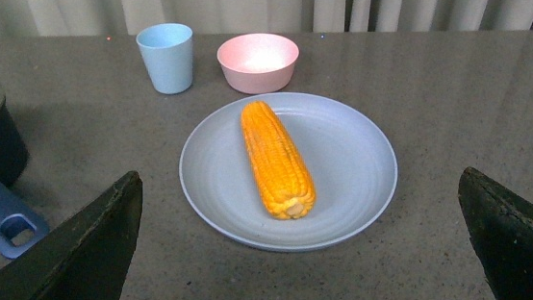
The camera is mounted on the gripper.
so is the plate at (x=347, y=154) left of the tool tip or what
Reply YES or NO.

NO

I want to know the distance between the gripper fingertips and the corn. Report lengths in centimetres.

25.8 cm

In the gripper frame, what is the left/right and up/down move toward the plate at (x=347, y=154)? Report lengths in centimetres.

right by 8.2 cm, down by 20.8 cm

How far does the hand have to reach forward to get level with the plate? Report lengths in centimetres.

26.8 cm

